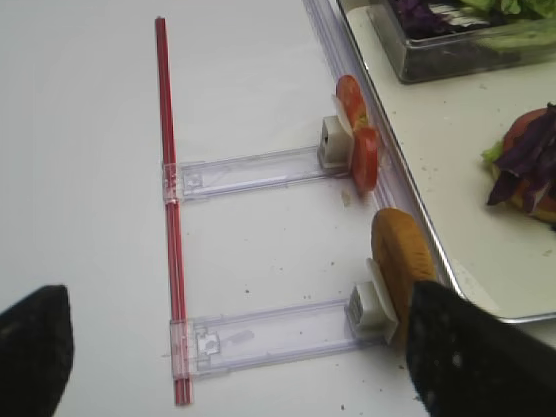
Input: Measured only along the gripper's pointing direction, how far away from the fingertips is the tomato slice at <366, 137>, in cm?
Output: Approximately 24 cm.
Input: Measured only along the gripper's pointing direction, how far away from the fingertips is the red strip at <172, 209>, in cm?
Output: Approximately 26 cm.
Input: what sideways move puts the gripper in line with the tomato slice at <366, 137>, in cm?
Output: Maybe 9 cm right.
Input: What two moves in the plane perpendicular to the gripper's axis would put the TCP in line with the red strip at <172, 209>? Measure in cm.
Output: You'd move 5 cm left and 8 cm down.
